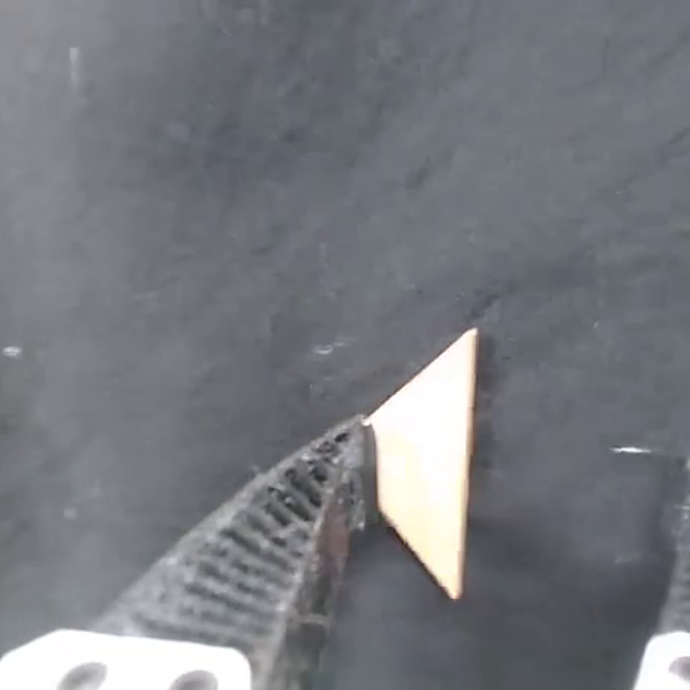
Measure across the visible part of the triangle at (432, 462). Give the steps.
True size ≈ 1.7 cm
Opposite edges: (375, 459), (469, 464)
Apparent size = √((469 − 375)² + (464 − 459)²) = 94 px
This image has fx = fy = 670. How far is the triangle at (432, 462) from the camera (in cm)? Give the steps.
Depth = focal length × true size ÷ apparent size = 670 × 1.7 ÷ 94 = 12.1 cm
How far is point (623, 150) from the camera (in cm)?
11.9
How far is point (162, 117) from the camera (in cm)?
12.4
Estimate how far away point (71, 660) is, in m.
0.073
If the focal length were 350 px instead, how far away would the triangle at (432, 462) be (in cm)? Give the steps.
Depth = focal length × true size ÷ apparent size = 350 × 1.7 ÷ 94 = 6.3 cm
